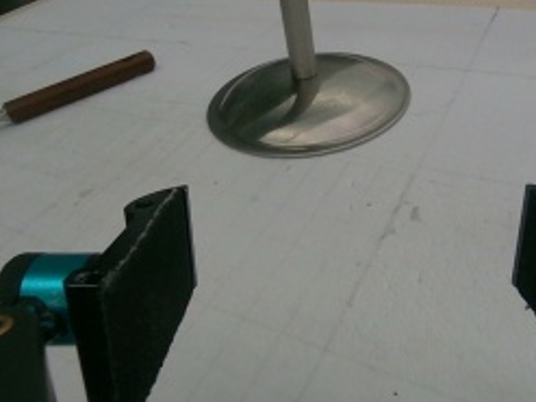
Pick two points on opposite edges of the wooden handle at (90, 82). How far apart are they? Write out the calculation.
Physical span ≈ 12.2 cm
Edges: (8, 114), (152, 59)
Span in pixels = √((152 − 8)² + (114 − 59)²) = 154 px
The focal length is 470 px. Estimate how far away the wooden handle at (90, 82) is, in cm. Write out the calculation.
Distance = focal length × physical span / span in pixels = 470 × 12.2 / 154 = 37.2 cm
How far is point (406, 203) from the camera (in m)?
0.25
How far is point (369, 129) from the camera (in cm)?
29.9
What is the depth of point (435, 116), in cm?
30.8
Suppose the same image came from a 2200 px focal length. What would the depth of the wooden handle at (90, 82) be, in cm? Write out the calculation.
Distance = focal length × physical span / span in pixels = 2200 × 12.2 / 154 = 174.3 cm
